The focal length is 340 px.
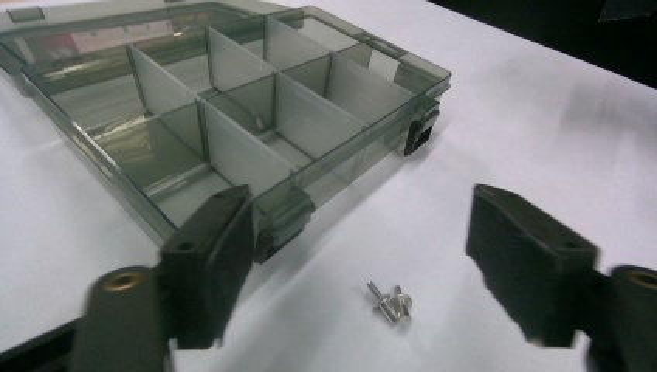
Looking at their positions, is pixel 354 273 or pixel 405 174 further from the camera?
pixel 405 174

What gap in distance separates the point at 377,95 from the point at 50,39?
23.7 cm

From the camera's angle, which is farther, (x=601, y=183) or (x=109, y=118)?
(x=601, y=183)

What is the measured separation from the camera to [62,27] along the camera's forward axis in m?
0.254

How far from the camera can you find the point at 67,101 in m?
0.181

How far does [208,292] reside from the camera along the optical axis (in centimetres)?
6.5

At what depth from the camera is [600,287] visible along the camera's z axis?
2.52 inches

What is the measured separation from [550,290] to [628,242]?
19.0cm

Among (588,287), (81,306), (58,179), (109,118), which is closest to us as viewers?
(588,287)

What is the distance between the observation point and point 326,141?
0.187 metres

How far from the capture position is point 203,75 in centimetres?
22.6

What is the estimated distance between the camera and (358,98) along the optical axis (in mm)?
218

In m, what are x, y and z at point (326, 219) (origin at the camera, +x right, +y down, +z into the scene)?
(-0.001, 0.017, 0.172)

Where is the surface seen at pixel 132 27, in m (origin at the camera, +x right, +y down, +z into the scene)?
(-0.161, -0.131, 0.274)

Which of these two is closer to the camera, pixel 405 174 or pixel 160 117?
pixel 160 117

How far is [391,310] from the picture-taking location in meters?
0.144

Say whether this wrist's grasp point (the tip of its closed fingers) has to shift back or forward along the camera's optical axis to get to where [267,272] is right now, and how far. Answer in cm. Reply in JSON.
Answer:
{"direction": "forward", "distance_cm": 3.3}

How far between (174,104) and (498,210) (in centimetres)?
16.1

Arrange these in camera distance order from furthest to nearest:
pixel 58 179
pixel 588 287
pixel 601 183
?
pixel 601 183 > pixel 58 179 > pixel 588 287

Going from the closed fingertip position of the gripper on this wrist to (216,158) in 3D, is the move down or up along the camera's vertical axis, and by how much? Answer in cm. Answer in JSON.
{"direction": "up", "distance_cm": 2.2}

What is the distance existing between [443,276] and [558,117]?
22.6 cm

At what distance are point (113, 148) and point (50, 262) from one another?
0.171 ft

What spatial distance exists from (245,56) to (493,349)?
0.195 m

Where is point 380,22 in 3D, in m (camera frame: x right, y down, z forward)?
(0.059, -0.186, 0.381)

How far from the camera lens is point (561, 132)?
278 millimetres

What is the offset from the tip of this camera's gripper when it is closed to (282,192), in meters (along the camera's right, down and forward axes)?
(-0.027, -0.005, 0.015)

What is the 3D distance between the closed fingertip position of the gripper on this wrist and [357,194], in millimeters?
75
